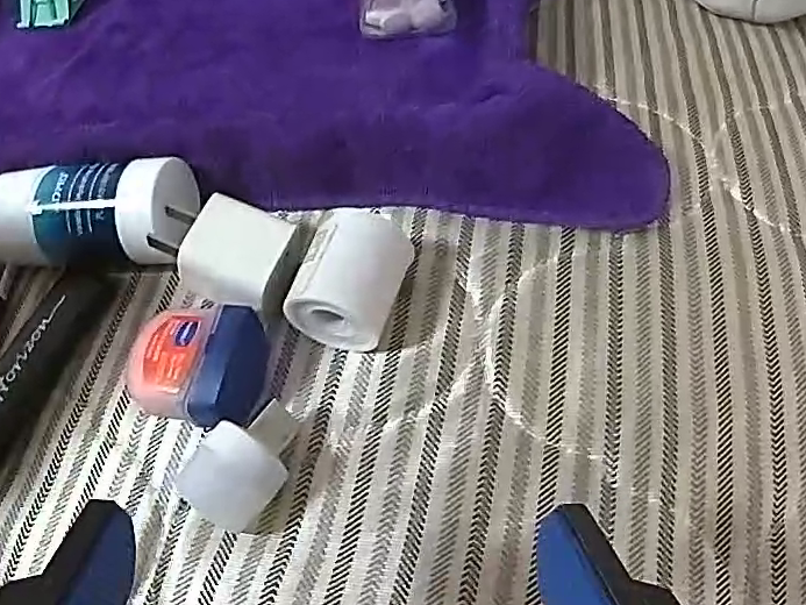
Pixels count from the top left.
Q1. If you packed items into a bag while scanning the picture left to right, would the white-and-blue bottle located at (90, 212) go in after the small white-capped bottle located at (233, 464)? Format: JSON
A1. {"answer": "no"}

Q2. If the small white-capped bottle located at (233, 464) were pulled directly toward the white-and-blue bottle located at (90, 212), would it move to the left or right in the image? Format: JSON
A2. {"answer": "left"}

